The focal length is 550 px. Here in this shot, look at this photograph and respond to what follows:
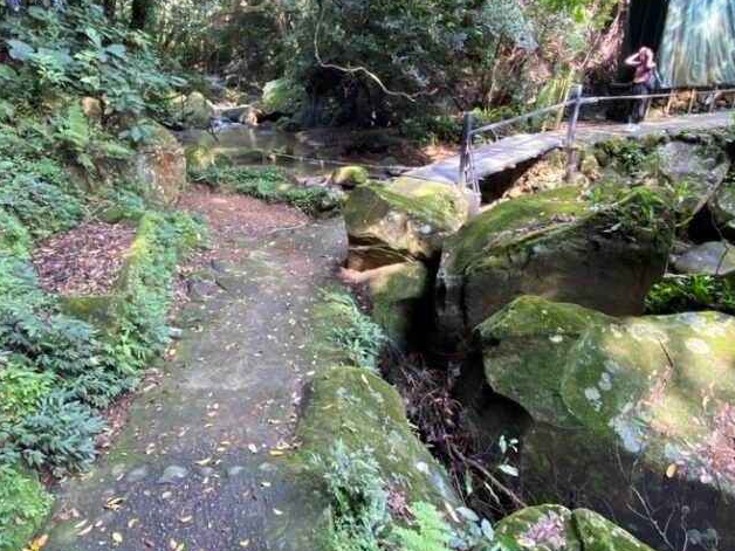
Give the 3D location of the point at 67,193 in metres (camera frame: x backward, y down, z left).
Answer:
(-6.21, -0.99, 3.62)

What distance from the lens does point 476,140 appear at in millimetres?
11935

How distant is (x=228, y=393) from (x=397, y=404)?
51.1 inches

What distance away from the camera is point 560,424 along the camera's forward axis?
163 inches

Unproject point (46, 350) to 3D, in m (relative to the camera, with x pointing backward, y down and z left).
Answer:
(-3.62, 0.51, 2.21)

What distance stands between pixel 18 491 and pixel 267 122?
1666 cm

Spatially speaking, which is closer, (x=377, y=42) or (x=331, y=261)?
(x=331, y=261)

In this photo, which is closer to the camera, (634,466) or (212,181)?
(634,466)

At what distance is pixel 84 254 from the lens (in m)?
5.28

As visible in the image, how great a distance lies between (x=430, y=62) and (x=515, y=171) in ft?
12.7

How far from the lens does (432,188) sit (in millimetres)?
7690

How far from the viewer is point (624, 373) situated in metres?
4.31

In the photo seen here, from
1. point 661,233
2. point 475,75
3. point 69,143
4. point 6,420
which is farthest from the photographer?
point 475,75

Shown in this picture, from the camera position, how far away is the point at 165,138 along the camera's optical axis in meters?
8.65

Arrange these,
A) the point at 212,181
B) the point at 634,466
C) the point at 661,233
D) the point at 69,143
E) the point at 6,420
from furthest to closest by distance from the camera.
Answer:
1. the point at 212,181
2. the point at 69,143
3. the point at 661,233
4. the point at 634,466
5. the point at 6,420

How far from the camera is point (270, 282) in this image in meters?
6.33

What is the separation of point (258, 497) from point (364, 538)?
0.65m

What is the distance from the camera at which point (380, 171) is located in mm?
12582

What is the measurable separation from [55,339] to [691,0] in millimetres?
14166

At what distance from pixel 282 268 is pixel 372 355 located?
7.09 feet

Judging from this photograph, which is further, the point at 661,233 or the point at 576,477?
the point at 661,233

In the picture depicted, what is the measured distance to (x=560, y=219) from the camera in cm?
584

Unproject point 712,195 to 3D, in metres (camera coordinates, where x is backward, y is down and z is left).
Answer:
(-9.13, -1.30, -5.34)
